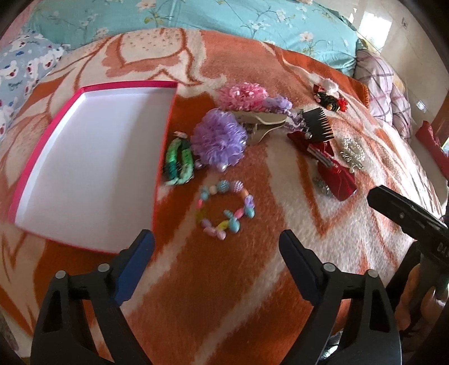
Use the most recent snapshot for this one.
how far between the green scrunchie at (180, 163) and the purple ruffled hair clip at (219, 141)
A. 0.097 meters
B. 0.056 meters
B.
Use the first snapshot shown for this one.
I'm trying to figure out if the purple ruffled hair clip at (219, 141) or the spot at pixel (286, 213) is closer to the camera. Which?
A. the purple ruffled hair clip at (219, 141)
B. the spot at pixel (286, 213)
B.
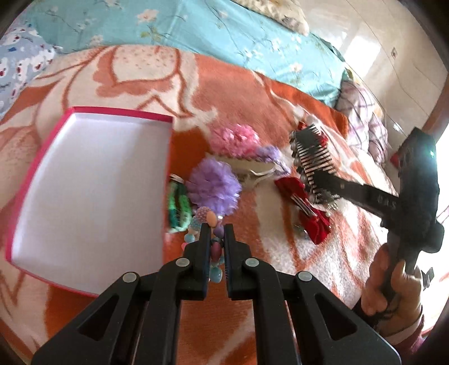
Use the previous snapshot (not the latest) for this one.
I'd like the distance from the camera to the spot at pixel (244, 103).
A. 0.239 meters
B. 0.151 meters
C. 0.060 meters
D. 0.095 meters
A.
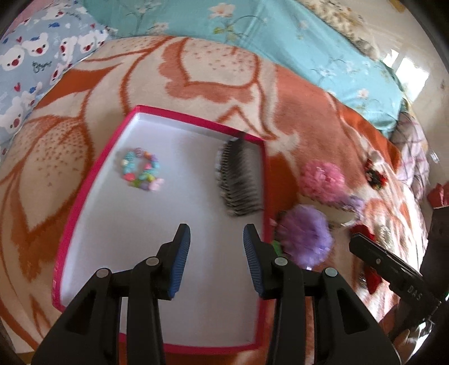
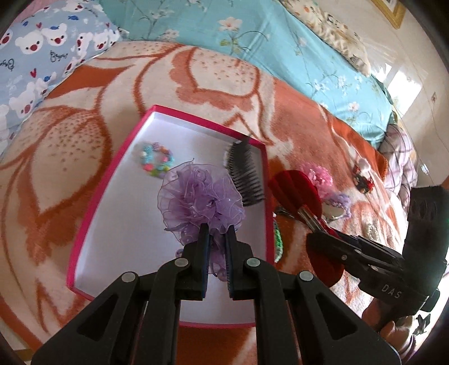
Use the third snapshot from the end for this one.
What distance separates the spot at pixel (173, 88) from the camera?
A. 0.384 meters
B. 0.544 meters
A.
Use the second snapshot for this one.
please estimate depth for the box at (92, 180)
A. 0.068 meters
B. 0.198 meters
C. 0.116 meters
B.
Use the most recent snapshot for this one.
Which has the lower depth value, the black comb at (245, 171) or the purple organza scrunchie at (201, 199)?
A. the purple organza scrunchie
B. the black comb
A.
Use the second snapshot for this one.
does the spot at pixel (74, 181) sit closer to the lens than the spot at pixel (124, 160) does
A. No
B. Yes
B.
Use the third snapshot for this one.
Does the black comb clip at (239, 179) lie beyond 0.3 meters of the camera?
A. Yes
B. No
B.
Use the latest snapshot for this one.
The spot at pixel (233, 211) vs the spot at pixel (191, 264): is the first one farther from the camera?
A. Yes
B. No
A.
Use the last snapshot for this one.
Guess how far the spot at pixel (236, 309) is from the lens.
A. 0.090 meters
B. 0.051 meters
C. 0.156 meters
C.
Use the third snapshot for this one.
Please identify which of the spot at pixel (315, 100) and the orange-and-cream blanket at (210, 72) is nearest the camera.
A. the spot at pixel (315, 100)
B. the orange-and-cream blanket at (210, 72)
B.
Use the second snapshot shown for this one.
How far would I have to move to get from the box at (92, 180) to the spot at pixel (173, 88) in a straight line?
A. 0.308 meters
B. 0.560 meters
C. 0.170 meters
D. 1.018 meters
A.
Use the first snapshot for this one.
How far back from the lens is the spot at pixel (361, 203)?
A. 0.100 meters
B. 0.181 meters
B.
